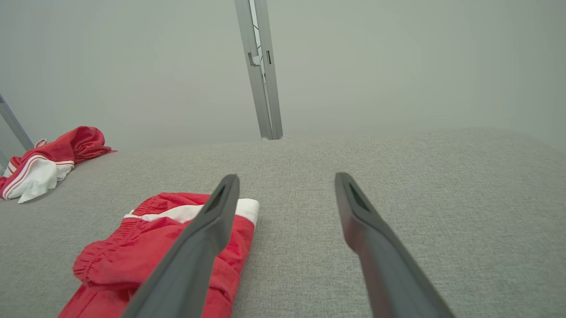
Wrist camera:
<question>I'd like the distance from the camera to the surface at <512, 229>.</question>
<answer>~9.2 inches</answer>
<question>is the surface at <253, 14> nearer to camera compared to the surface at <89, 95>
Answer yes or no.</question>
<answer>yes</answer>
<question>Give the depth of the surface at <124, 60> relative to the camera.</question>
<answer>~28.2 inches</answer>
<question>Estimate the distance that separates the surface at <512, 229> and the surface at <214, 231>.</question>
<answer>~11.8 inches</answer>
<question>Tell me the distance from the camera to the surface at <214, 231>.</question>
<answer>~3.2 inches</answer>
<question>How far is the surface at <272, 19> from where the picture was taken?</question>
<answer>~24.6 inches</answer>
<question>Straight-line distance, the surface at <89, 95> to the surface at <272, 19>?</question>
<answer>~26.4 inches</answer>
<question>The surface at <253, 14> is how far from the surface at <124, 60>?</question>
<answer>~16.8 inches</answer>
